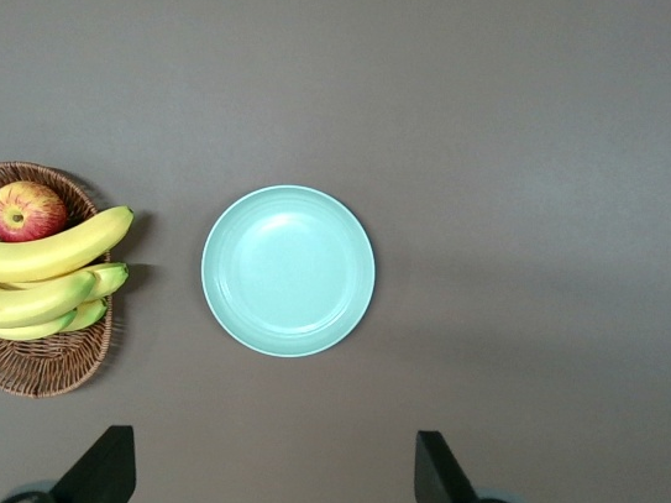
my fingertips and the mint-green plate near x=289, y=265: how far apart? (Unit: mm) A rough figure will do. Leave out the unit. 410
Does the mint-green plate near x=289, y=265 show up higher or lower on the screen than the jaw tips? higher
